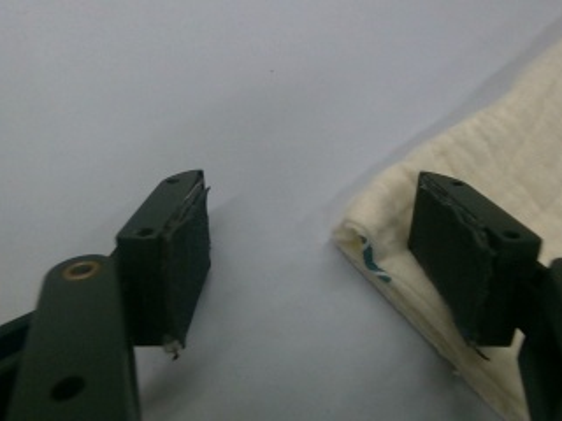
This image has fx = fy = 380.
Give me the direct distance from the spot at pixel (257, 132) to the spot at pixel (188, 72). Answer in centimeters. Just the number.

3.7

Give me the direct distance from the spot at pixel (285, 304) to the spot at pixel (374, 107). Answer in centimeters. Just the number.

7.6

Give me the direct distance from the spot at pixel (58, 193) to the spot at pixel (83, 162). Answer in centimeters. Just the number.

1.2

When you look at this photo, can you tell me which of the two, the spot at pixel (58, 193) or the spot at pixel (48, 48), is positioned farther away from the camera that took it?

spot at pixel (48, 48)

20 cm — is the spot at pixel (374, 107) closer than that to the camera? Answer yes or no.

Yes.

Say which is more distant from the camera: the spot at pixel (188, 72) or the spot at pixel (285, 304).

spot at pixel (188, 72)

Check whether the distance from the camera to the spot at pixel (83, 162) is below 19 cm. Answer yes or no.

Yes.

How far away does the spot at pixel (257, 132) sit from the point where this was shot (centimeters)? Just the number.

12.6

